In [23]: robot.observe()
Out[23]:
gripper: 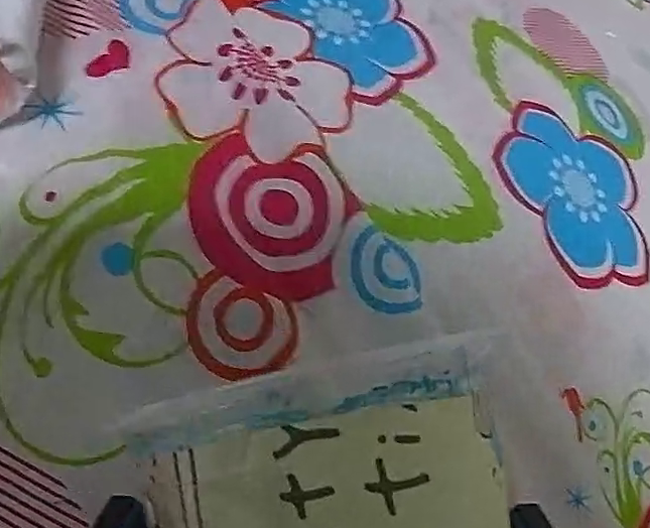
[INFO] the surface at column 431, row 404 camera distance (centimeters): 9
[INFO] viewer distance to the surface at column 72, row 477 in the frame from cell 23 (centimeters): 12
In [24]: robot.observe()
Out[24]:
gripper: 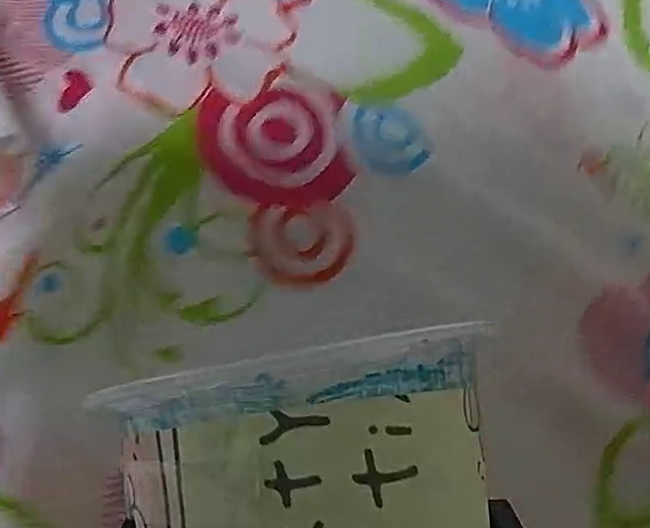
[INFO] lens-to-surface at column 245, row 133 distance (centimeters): 20
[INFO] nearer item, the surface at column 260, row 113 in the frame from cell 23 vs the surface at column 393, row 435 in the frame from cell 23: surface at column 393, row 435 in the frame from cell 23
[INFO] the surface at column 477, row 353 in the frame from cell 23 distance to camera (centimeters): 17
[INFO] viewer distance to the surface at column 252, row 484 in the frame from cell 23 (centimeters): 8
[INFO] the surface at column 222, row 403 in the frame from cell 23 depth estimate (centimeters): 14
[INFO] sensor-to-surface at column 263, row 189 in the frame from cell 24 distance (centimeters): 19
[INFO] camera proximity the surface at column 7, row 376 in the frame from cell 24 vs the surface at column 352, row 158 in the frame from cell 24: surface at column 7, row 376 in the frame from cell 24
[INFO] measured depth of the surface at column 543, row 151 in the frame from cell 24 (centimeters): 21
